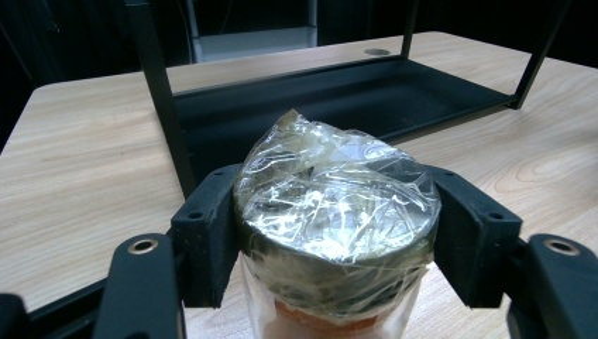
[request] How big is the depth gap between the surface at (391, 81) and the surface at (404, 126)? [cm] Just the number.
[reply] 9.7
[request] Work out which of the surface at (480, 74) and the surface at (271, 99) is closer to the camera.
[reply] surface at (271, 99)
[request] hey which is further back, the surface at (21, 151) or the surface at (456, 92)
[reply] surface at (456, 92)
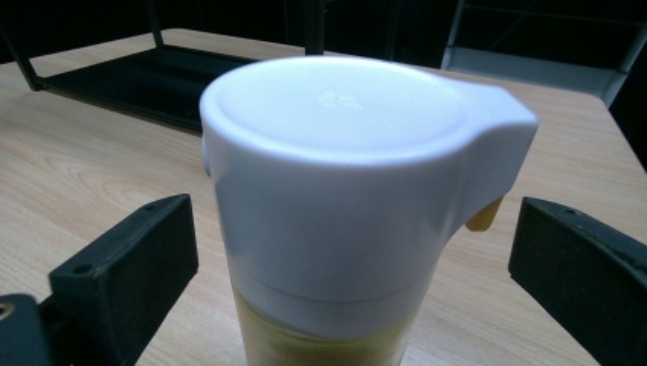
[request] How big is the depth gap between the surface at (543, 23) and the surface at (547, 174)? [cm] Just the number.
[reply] 113.8
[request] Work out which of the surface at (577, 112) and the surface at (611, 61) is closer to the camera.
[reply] surface at (577, 112)
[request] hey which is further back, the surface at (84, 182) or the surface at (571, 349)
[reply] surface at (84, 182)
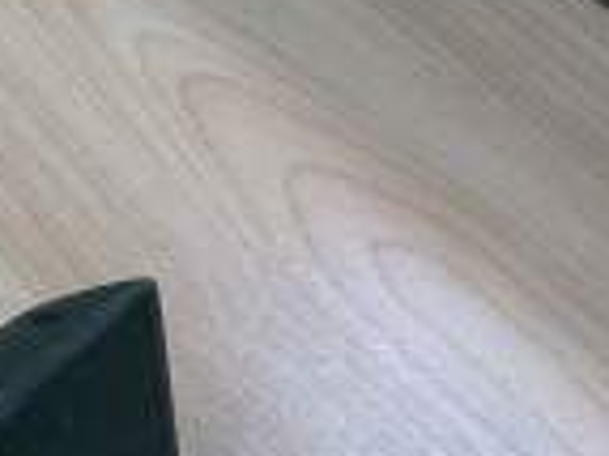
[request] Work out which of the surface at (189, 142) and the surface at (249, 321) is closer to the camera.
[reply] surface at (249, 321)
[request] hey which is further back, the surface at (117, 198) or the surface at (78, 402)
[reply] surface at (117, 198)
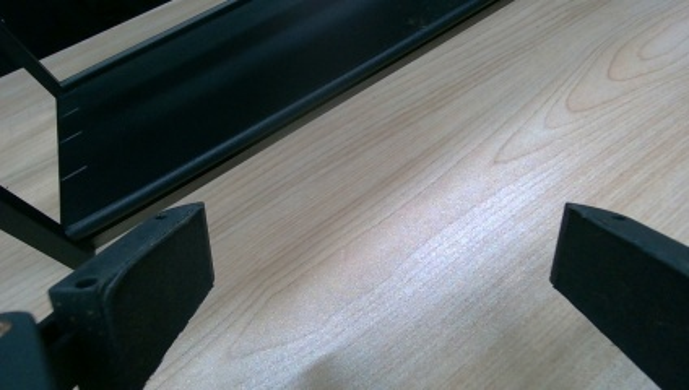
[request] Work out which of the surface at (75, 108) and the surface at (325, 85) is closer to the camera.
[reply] surface at (325, 85)
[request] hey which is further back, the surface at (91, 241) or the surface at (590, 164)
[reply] surface at (91, 241)
